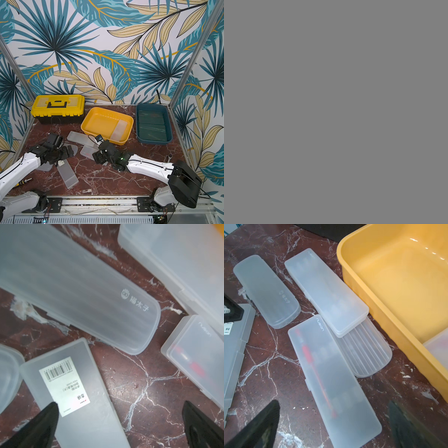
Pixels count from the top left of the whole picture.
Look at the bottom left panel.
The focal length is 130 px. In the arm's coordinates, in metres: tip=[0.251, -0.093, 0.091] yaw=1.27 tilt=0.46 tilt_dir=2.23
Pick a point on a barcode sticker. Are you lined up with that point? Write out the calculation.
Barcode sticker: at (76, 388)
Going straight down, the gripper lands at: (104, 369)
Gap right in the picture: about -0.035 m
Gap up in the picture: about -0.012 m
Picture right, in the arm's axes = (cos(yaw), sin(yaw)) = (cos(1.27), sin(1.27)) = (0.296, 0.955)
Picture up, in the arm's axes = (-sin(yaw), cos(yaw)) = (-0.955, 0.296)
Move = gap right * picture right + gap up * picture up = -0.035 * (0.296, 0.955) + (-0.012) * (-0.955, 0.296) = (0.001, -0.037) m
Target = tip + move = (0.251, -0.093) + (0.001, -0.037) = (0.252, -0.130) m
Length of the move = sqrt(0.001^2 + (-0.037)^2) = 0.037 m
Lined up (within 0.02 m)? 0.037 >= 0.02, so no
